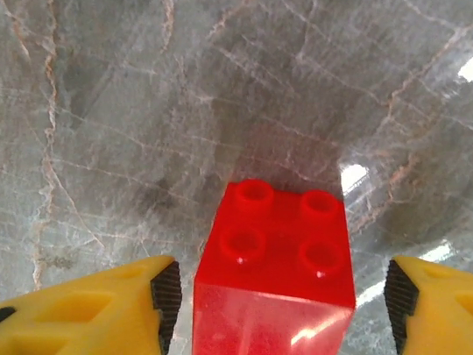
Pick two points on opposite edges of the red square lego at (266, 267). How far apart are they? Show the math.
True size ≈ 3.1 cm
Opposite edges: (199, 267), (350, 267)
Size in pixels = 350 - 199 = 151 px
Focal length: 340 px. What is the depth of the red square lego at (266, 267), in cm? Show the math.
Depth = focal length × true size / size in pixels = 340 × 3.1 / 151 = 7.0 cm
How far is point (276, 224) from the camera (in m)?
0.079
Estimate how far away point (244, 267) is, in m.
0.068
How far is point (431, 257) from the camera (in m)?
0.099
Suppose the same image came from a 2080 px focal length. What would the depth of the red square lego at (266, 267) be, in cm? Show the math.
Depth = focal length × true size / size in pixels = 2080 × 3.1 / 151 = 42.7 cm
